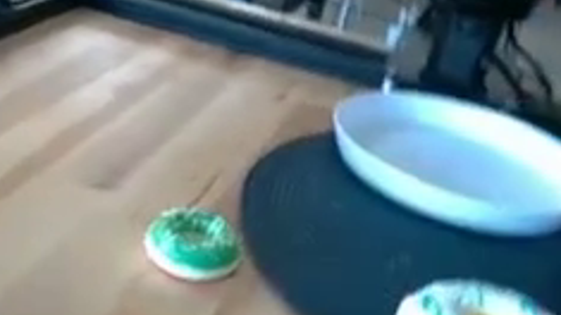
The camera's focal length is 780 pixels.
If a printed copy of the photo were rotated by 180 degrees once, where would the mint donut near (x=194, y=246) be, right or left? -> right
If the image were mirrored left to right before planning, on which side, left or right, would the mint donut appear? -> right
